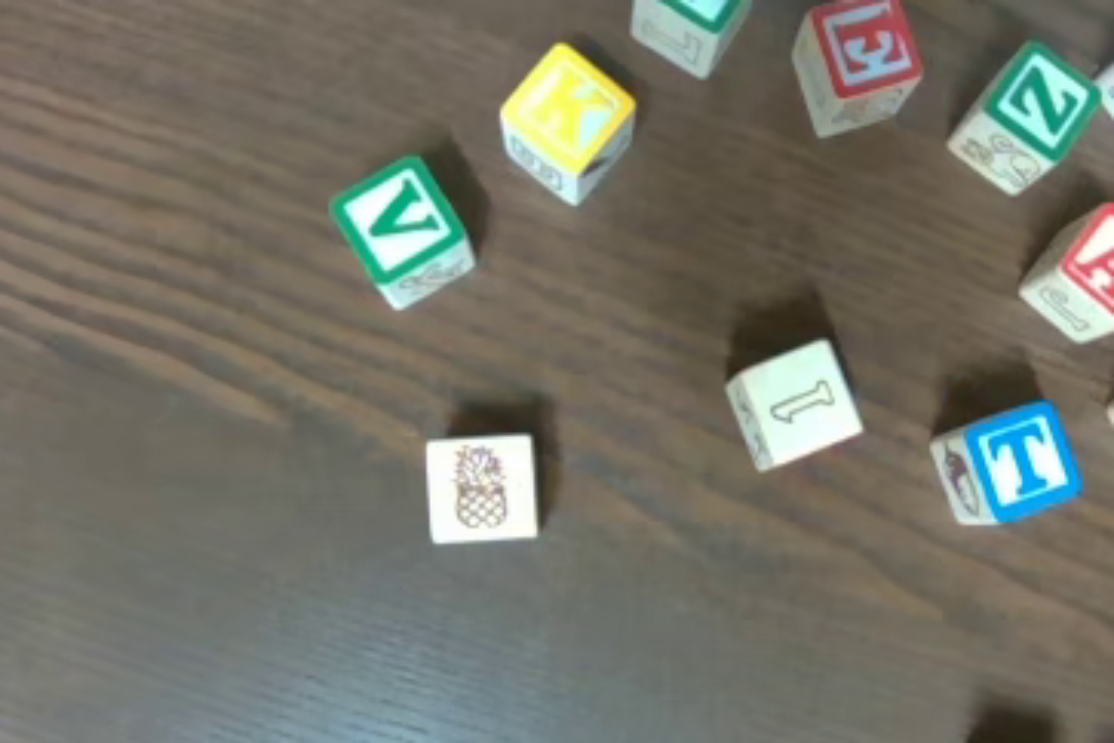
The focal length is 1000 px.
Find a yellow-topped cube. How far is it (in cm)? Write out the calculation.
Position in the image: (569, 112)
Endpoints: (531, 170), (606, 77)
Size in the image = √((606 − 531)² + (170 − 77)²) = 119 px
Actual size ≈ 3.5 cm
Distance from the camera = focal length × actual size ÷ size in the image = 1000 × 3.5 ÷ 119 = 29.4 cm
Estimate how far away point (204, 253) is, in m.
0.316
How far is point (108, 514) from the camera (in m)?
0.309
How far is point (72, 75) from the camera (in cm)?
31.5
